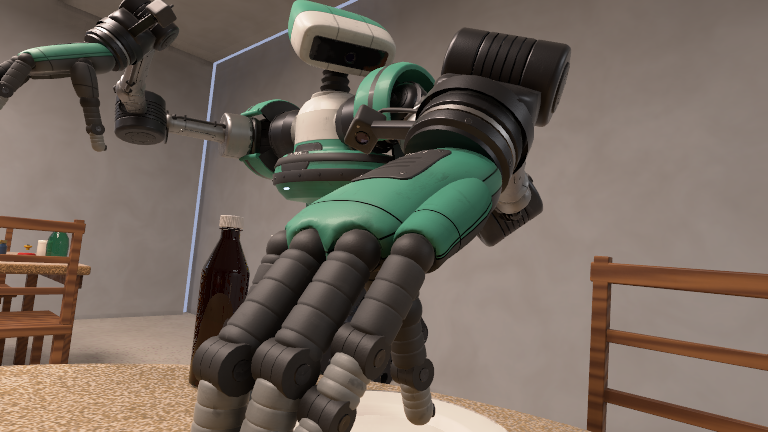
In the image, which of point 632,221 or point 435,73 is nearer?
point 632,221

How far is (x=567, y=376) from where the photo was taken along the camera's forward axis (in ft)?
8.081

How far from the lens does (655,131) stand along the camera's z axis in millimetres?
2322

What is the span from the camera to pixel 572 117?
2.620 metres

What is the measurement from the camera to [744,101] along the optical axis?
6.857 ft

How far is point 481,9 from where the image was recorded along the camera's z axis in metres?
3.143

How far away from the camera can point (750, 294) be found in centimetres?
88.4

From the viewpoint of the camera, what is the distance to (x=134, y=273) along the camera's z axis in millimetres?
4916

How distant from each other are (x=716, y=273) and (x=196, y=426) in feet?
3.600

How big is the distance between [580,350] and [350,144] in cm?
252.0

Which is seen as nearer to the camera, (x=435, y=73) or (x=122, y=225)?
(x=435, y=73)

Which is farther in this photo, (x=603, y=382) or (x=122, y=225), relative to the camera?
(x=122, y=225)

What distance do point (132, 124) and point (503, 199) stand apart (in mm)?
767

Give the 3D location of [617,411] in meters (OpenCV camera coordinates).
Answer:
(1.217, 1.019, 2.281)

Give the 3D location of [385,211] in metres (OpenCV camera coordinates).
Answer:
(0.001, -0.002, 0.161)

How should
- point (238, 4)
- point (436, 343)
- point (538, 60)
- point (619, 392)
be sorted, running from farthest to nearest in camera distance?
point (238, 4) > point (436, 343) > point (619, 392) > point (538, 60)

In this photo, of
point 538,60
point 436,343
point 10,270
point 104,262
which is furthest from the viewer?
point 104,262

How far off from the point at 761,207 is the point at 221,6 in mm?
4449

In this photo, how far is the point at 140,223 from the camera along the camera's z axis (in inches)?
195.27

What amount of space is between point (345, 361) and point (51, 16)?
5.706m

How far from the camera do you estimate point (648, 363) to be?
2217 millimetres

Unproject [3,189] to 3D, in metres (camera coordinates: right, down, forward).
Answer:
(-3.541, -0.247, 4.072)

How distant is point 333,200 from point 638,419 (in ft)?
8.651
